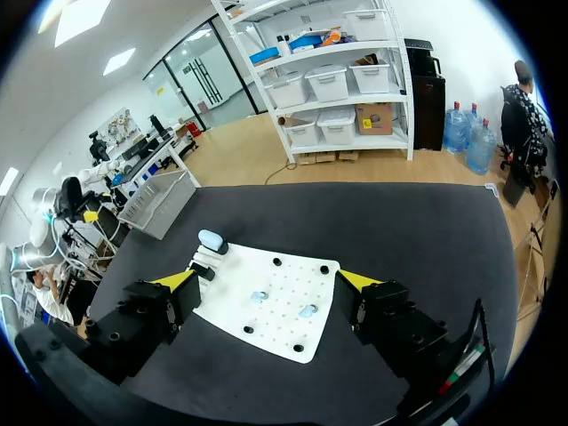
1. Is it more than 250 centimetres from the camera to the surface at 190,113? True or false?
true
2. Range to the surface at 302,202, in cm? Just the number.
38.7
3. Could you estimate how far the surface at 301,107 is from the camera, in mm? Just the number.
1309
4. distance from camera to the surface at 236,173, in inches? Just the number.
82.3
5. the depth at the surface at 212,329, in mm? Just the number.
258
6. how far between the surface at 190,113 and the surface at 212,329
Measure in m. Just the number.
4.794
